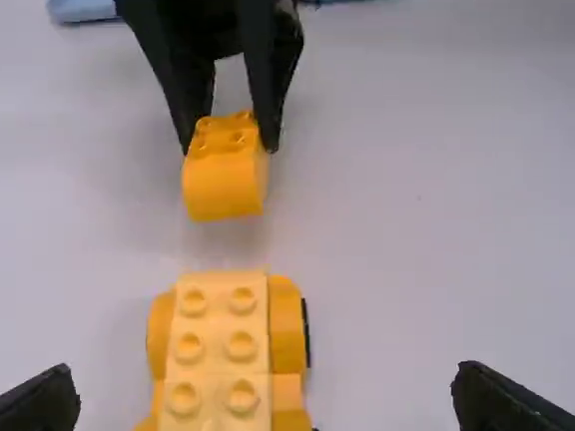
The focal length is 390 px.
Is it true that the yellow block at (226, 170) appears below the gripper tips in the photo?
No.
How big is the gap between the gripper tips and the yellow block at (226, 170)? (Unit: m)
Approx. 0.088 m.
